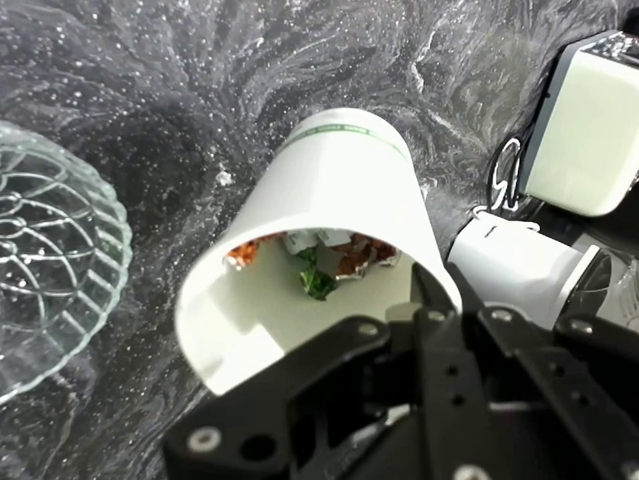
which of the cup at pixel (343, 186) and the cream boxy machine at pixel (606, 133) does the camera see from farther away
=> The cream boxy machine
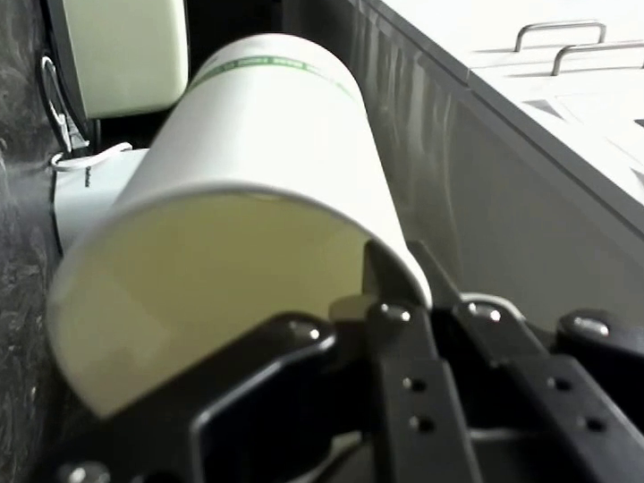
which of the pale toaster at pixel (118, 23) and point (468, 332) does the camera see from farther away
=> The pale toaster at pixel (118, 23)
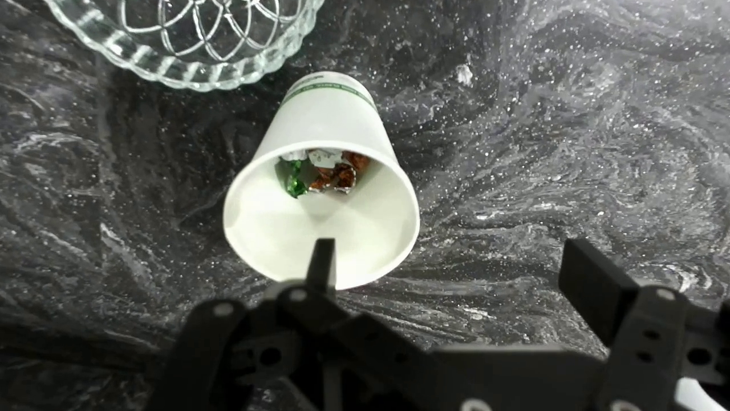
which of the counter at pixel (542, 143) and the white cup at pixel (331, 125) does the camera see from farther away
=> The counter
